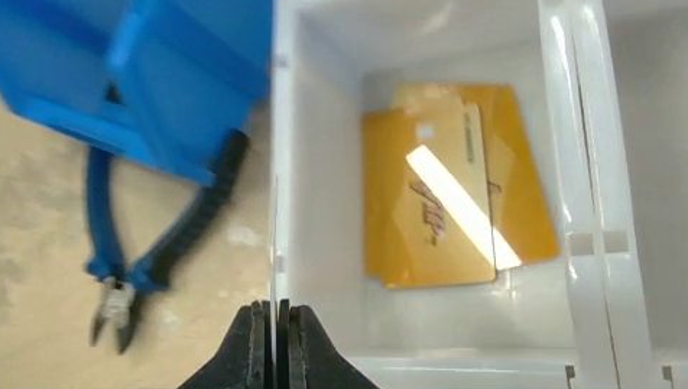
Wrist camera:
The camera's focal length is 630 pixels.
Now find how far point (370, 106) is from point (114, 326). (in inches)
8.1 in

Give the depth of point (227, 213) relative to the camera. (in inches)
14.3 in

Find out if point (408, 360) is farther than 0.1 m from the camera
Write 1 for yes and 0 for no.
1

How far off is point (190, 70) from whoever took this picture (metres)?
0.311 m

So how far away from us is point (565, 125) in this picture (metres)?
0.217 m

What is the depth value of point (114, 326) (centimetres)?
37.9 cm

